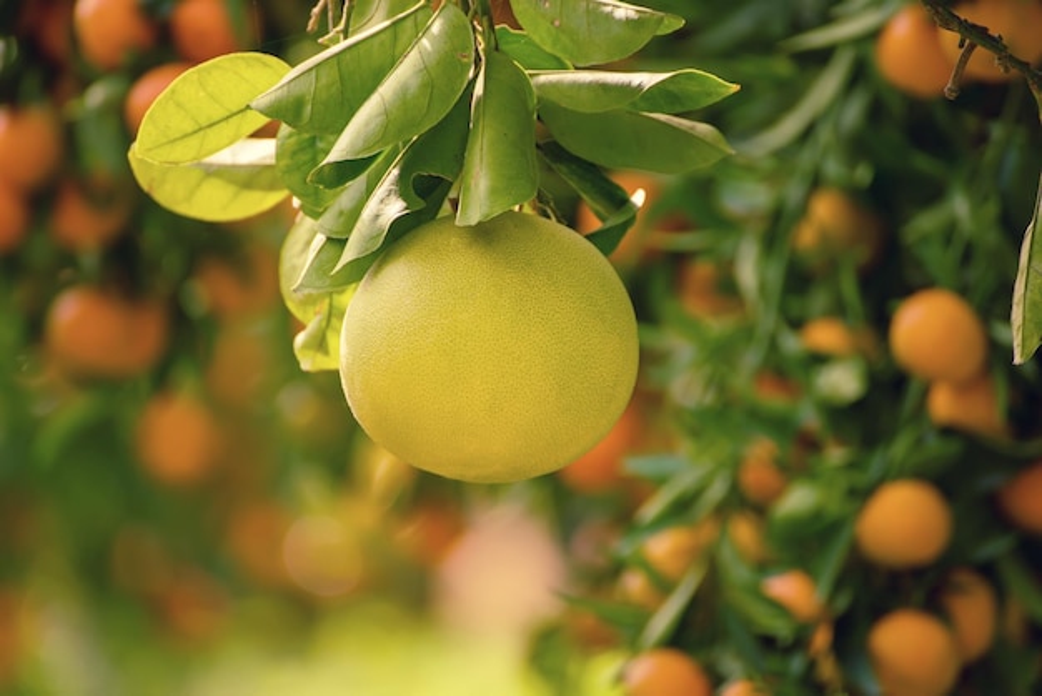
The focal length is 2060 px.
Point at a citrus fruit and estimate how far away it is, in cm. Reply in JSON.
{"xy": [490, 348], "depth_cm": 87.4}
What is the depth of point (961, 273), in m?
1.31
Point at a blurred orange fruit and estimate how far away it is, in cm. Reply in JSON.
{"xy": [904, 525], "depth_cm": 124.4}
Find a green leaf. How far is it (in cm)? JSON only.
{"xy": [631, 90], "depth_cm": 87.9}
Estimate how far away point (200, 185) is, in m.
0.98
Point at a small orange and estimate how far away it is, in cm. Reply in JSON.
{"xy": [937, 337], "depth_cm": 124.3}
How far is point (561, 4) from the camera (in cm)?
87.8
